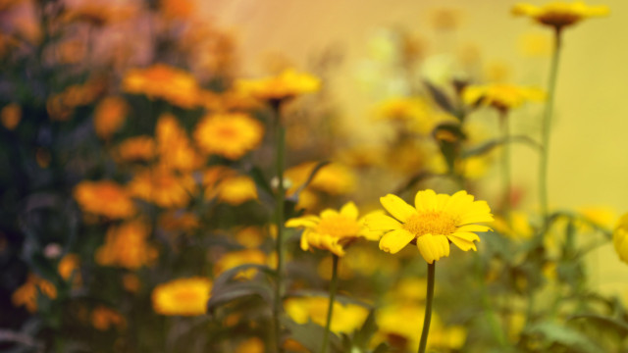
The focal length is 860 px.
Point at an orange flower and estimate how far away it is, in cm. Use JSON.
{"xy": [163, 84], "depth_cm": 57.4}
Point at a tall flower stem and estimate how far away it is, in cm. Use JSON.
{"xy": [547, 127], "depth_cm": 43.4}
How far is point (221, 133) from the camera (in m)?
0.610
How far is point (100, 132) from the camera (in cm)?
72.6
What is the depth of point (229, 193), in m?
0.652
